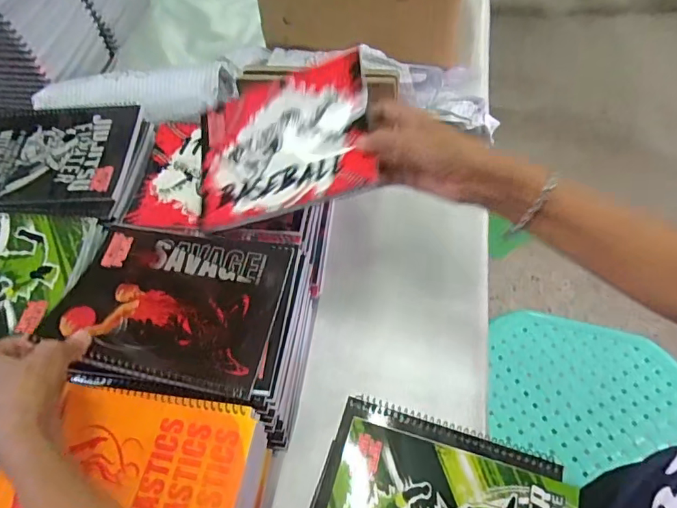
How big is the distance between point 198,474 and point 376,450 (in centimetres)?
15.4

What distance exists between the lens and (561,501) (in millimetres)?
406

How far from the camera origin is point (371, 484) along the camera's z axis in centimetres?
42.6

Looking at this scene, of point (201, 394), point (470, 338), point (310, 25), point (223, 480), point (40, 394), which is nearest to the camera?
point (40, 394)

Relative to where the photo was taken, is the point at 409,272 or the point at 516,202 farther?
the point at 409,272

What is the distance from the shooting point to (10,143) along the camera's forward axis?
1.938ft

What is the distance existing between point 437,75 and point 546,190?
0.390 m

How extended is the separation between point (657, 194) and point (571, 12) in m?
0.805

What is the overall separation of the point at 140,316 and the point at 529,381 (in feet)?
1.825

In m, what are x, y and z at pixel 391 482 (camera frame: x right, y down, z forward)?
(0.046, 0.197, 0.426)

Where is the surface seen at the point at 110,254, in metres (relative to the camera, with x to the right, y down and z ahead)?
(-0.226, 0.001, 0.489)

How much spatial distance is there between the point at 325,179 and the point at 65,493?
0.306 metres

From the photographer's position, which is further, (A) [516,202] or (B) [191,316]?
(B) [191,316]

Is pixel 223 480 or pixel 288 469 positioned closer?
pixel 223 480

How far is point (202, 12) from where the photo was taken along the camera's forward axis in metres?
0.903

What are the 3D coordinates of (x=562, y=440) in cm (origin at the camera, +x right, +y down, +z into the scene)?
(30.6, 25.5, 67.6)

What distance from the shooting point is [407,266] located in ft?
1.895

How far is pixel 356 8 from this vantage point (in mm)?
647

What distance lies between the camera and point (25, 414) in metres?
0.306

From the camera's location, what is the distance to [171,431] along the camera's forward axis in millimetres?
396

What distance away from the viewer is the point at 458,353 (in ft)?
1.684

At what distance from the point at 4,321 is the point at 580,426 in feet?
2.339

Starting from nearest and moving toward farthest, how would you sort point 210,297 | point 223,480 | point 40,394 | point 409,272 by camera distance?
point 40,394
point 223,480
point 210,297
point 409,272
